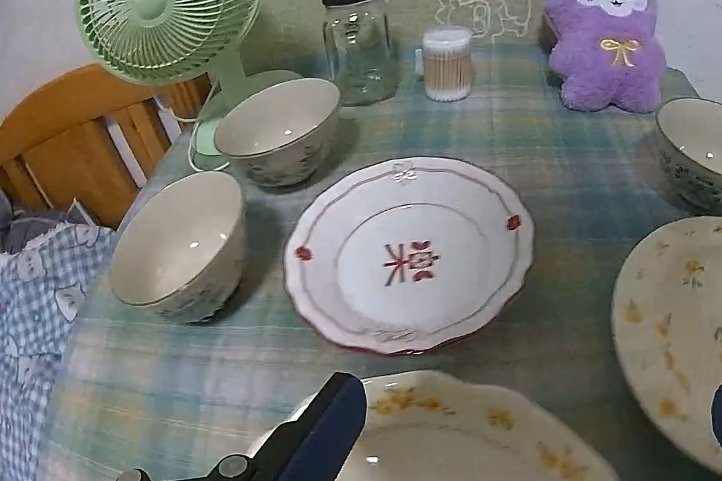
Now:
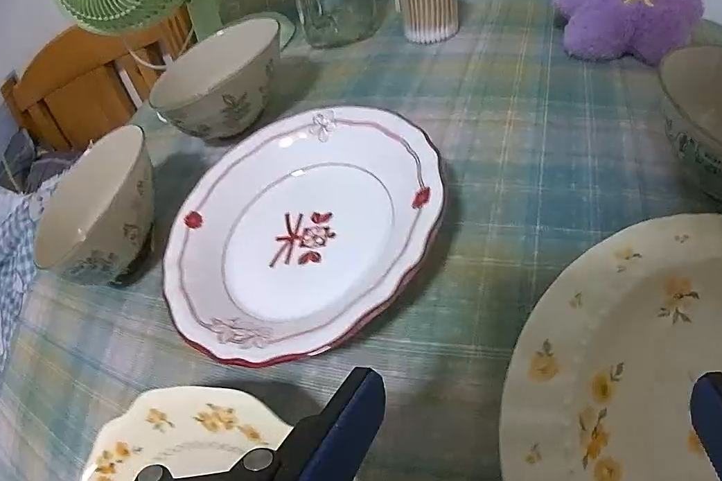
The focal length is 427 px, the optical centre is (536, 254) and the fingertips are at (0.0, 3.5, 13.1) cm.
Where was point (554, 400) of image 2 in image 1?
[644, 334]
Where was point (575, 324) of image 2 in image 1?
[643, 289]
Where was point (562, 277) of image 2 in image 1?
[627, 262]
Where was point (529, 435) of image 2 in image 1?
[638, 354]
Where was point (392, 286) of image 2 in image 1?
[519, 283]
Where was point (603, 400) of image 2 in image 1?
[665, 337]
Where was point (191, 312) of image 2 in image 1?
[336, 325]
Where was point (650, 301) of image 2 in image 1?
[679, 274]
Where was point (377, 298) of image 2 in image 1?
[509, 292]
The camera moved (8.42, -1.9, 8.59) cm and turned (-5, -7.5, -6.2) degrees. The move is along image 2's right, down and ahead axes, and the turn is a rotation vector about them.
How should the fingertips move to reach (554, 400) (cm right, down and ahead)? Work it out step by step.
In image 1: (644, 334)
Lens distortion: small
Corrected for the turn = (644, 334) rotated by (5, 7.5, 6.2) degrees = (696, 313)
Shift in x = 696 − 554 = 142 px
Pixels from centre = 696 − 536 = 160 px
Depth = (focal length × move right − pixels from centre × move ahead) / shift = (427 × 8.42 − 160 × 8.59) / 142 = (3595.34 − 1374.4) / 142 = 2220.94 / 142 = 15.6 cm
Right of the camera ≈ 0.7 cm
Down from the camera ≈ 5.6 cm
From the fingertips = (right, down, depth) − fingertips = (0.7, 5.6, 15.6) − (0.0, 3.5, 13.1) = (0.7, 2.1, 2.5) cm
Between the fingers? no
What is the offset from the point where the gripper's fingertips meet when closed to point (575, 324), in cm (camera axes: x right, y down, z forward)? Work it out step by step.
In image 1: (643, 289)
Lens distortion: small
Corrected for the turn = (643, 289) rotated by (5, 7.5, 6.2) degrees = (701, 267)
Shift in x = 701 − 575 = 126 px
Pixels from centre = 701 − 536 = 165 px
Depth = (focal length × move right − pixels from centre × move ahead) / shift = (427 × 8.42 − 165 × 8.59) / 126 = (3595.34 − 1417.35) / 126 = 2177.99 / 126 = 17.3 cm
Right of the camera = (x − centre x) × depth / focal length = (575 − 536) × 17.3 / 427 = 1.6 cm
Down from the camera = (y − centre y) × depth / focal length = (324 − 254) × 17.3 / 427 = 2.8 cm
From the fingertips = (right, down, depth) − fingertips = (1.6, 2.8, 17.3) − (0.0, 3.5, 13.1) = (1.6, -0.7, 4.2) cm
Between the fingers? no
